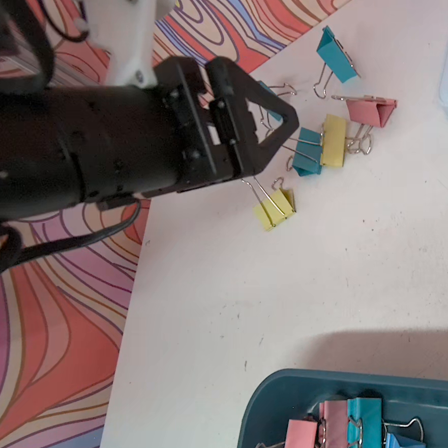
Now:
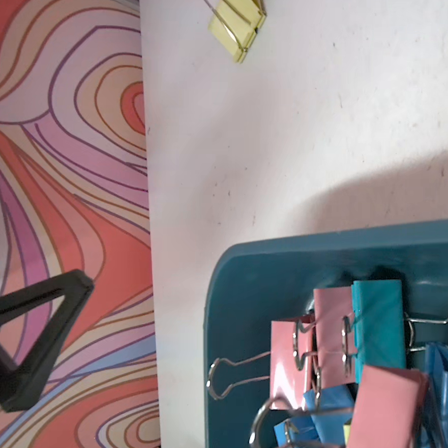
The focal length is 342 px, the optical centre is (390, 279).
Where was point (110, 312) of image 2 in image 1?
[56, 404]
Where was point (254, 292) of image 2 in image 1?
[278, 397]
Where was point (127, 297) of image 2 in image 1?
[78, 390]
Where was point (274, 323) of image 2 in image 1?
[291, 421]
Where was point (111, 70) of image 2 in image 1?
hidden
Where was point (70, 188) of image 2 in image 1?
[56, 281]
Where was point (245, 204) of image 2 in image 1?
[254, 328]
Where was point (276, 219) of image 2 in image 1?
[284, 344]
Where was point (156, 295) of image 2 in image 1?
[117, 390]
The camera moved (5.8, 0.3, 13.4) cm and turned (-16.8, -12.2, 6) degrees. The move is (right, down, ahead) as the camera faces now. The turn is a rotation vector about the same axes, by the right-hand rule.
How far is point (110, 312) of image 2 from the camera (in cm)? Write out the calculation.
Same point in image 1: (56, 404)
Lens distortion: small, but non-square pixels can throw off triangulation
Depth by eye ≈ 54.0 cm
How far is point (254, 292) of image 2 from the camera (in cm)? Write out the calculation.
Same point in image 1: (278, 397)
Lens distortion: small, but non-square pixels can throw off triangulation
Depth by eye ≈ 21.0 cm
